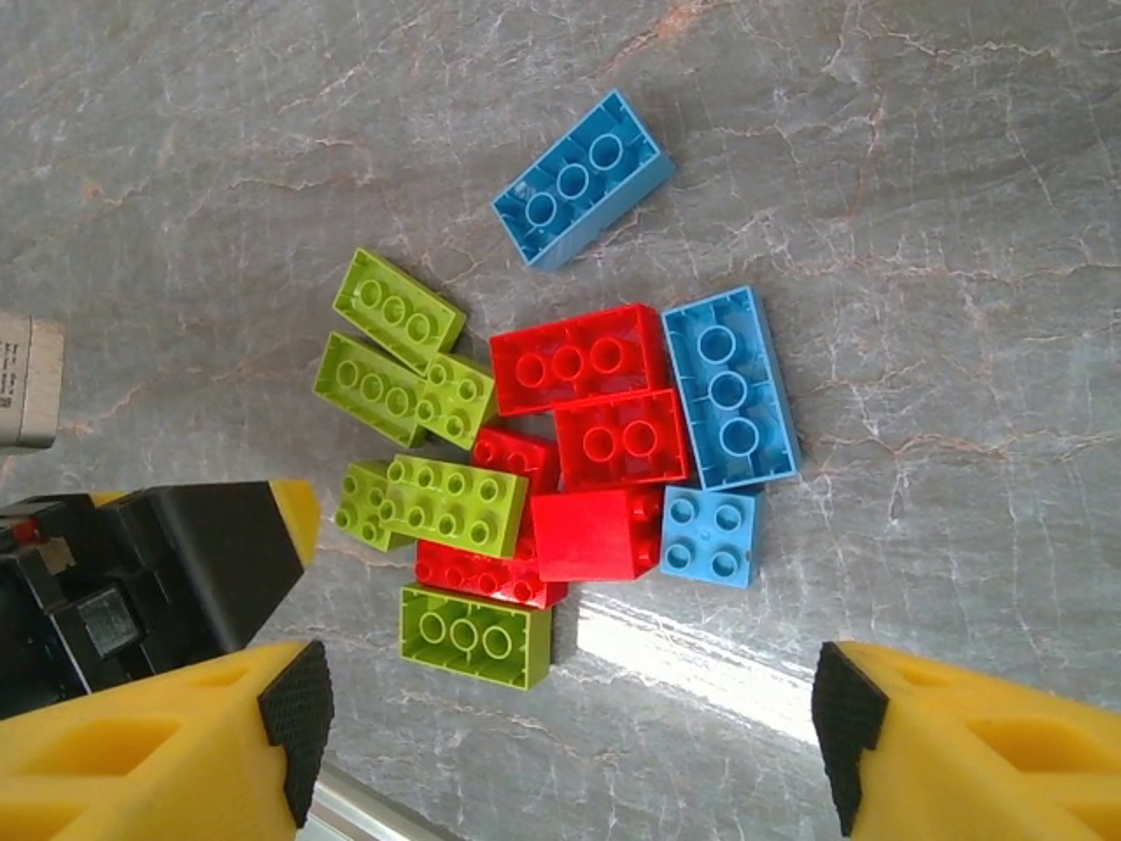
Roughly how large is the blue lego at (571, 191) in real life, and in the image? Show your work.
True size ≈ 6.4 cm
Opposite edges: (514, 239), (646, 129)
Apparent size = sqrt((646 - 514)^2 + (239 - 129)^2) = 172 px
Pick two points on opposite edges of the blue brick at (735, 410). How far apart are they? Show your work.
True size ≈ 6.4 cm
Opposite edges: (708, 299), (754, 482)
Apparent size = sqrt((754 - 708)^2 + (482 - 299)^2) = 189 px
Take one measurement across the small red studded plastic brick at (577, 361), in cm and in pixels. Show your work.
True size ≈ 3.0 cm
Opposite edges: (570, 320), (585, 399)
Apparent size = sqrt((585 - 570)^2 + (399 - 320)^2) = 80 px
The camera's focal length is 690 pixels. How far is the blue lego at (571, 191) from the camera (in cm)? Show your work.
Distance from the camera = focal length * true size / apparent size = 690 * 6.4 / 172 = 25.7 cm
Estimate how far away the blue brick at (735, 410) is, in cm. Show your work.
Distance from the camera = focal length * true size / apparent size = 690 * 6.4 / 189 = 23.4 cm
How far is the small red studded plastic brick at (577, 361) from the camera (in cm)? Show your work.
Distance from the camera = focal length * true size / apparent size = 690 * 3.0 / 80 = 25.9 cm
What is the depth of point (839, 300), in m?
0.234
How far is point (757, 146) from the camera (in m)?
0.245
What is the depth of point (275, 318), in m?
0.355
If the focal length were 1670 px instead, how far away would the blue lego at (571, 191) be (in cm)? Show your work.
Distance from the camera = focal length * true size / apparent size = 1670 * 6.4 / 172 = 62.1 cm
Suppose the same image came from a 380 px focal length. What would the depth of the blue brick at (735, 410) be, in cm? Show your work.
Distance from the camera = focal length * true size / apparent size = 380 * 6.4 / 189 = 12.9 cm
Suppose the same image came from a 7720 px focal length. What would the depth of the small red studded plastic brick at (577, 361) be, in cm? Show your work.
Distance from the camera = focal length * true size / apparent size = 7720 * 3.0 / 80 = 289.5 cm
